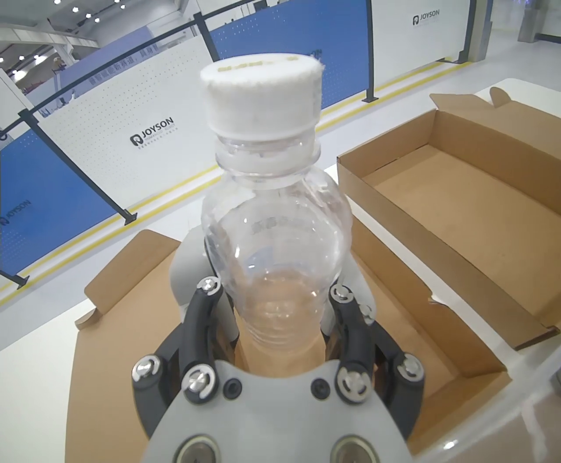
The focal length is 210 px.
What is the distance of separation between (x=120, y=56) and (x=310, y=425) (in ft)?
7.569

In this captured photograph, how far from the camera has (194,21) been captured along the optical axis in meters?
1.448

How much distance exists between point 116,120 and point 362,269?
221.7 centimetres

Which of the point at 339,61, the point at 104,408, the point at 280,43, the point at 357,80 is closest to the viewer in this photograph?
the point at 104,408

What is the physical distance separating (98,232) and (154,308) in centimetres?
256.5

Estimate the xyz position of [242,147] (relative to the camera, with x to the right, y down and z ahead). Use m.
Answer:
(-0.011, -0.031, 0.070)

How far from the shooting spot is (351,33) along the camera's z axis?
1806 mm

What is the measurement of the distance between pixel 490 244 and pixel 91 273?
2508 mm

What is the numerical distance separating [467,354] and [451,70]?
11.227 ft

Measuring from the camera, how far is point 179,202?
6.846ft

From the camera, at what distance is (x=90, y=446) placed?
0.219 meters

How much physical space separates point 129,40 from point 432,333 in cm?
246.6

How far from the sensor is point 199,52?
156.6 centimetres

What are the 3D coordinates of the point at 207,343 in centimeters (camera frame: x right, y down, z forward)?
(-2.5, 3.7, 7.6)

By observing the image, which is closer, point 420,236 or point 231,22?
point 420,236

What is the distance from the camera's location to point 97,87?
145.6cm

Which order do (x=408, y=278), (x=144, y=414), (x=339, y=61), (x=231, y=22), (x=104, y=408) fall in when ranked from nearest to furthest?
(x=144, y=414), (x=408, y=278), (x=104, y=408), (x=231, y=22), (x=339, y=61)

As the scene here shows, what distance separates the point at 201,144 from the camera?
2022 millimetres

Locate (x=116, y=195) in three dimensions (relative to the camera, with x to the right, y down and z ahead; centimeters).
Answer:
(-157.9, -44.6, 201.2)

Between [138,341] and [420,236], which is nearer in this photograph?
[420,236]

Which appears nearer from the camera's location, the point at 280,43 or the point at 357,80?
the point at 280,43

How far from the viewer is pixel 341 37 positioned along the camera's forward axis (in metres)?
1.810

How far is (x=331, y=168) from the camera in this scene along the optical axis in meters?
0.427
